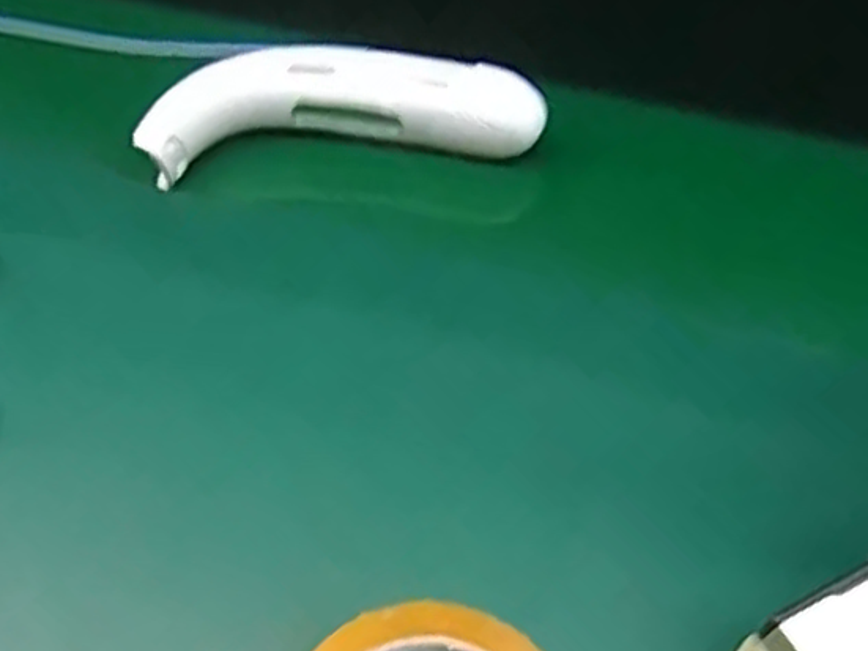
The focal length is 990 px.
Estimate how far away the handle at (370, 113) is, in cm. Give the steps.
Edge pixels: (133, 131), (543, 95)
Actual size ≈ 21.1 cm
Apparent size = √((543 - 133)² + (131 - 95)²) = 412 px
Distance = focal length · actual size / apparent size = 990 · 21.1 / 412 = 50.7 cm
